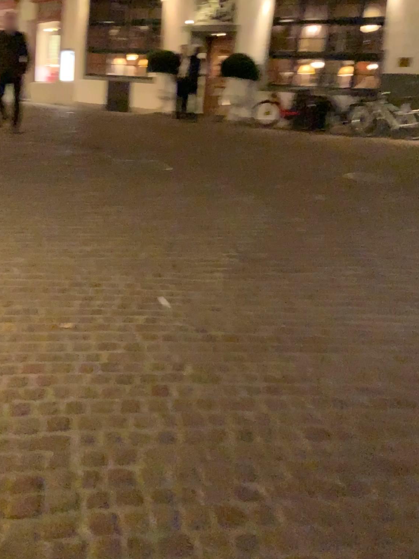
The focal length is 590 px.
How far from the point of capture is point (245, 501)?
193 centimetres

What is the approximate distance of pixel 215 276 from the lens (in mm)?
3987

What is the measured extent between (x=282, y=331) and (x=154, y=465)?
4.48 feet

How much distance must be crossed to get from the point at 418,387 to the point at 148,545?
160cm

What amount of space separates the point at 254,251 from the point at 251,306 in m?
1.12

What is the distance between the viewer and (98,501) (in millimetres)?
1876

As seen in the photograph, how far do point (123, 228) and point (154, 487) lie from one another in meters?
3.08

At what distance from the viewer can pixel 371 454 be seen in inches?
88.1

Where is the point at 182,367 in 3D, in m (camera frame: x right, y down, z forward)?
(-0.13, 0.42, 2.78)

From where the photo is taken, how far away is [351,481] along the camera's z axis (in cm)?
207

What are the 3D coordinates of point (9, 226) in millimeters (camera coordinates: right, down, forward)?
(-1563, -417, 4664)

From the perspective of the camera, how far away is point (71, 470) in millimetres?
2010

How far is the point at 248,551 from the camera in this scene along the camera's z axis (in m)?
1.72

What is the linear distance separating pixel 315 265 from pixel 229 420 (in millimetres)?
2257

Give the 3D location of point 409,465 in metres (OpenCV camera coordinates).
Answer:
(0.75, 0.70, 2.19)

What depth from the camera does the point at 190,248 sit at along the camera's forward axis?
4500mm

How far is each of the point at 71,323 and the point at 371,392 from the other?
1.57 m

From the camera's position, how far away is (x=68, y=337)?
9.78 ft
